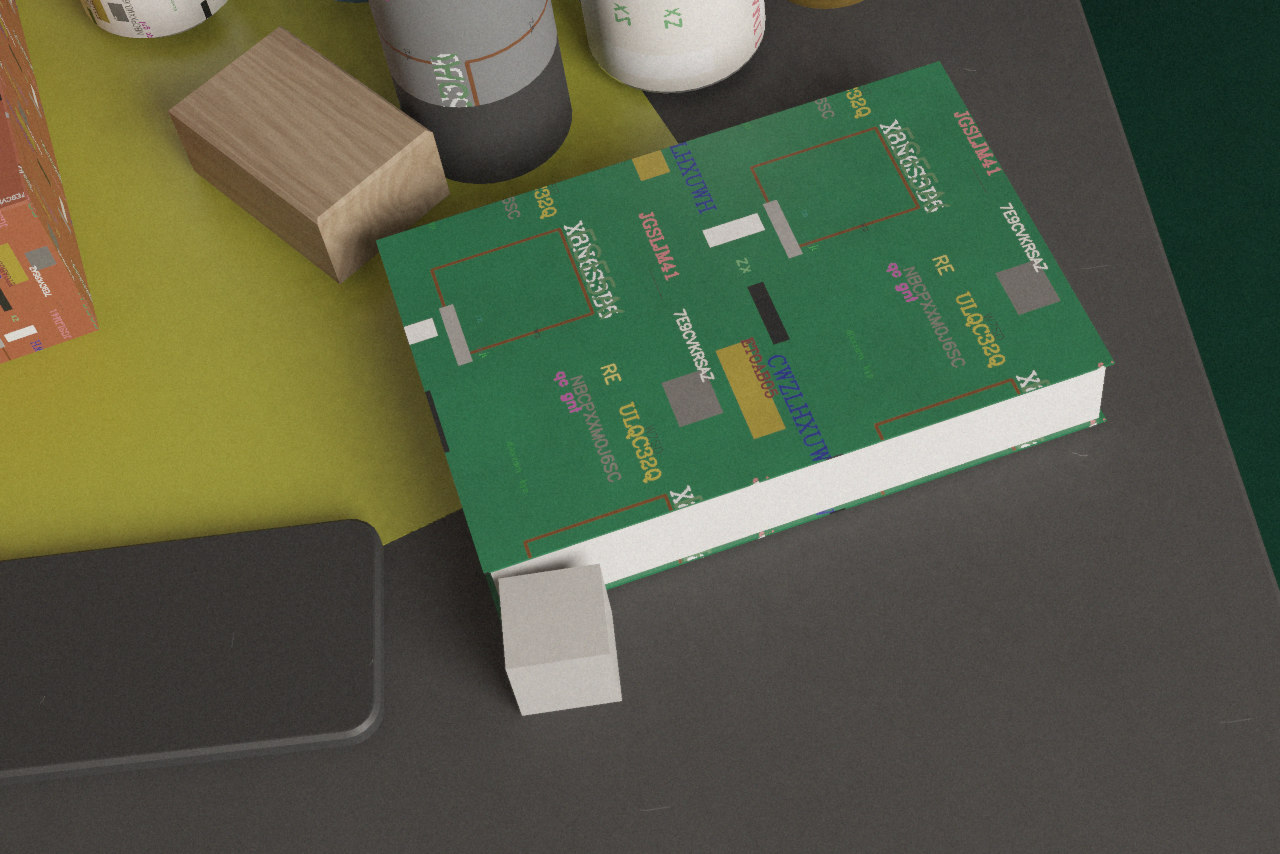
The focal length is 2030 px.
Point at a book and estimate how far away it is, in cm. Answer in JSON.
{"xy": [740, 334], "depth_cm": 63.4}
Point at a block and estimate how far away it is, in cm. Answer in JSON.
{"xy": [310, 152], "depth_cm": 69.3}
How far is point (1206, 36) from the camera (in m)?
1.697
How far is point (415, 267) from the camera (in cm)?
66.4
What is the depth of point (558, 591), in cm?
59.3
